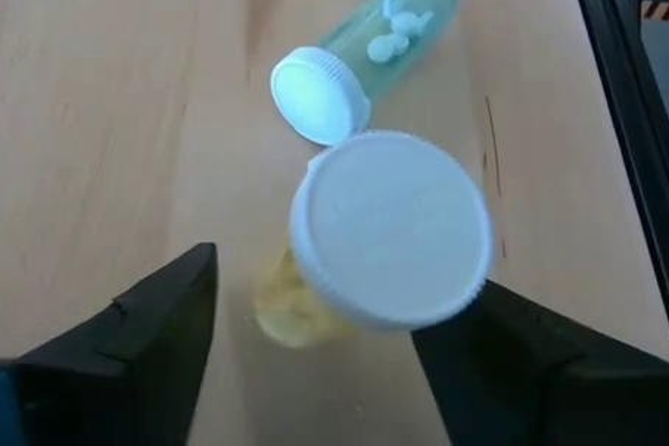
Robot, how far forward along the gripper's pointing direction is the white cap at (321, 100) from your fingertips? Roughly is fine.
3 cm
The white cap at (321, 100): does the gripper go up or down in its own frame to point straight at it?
up
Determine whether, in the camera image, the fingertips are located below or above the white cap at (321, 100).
below
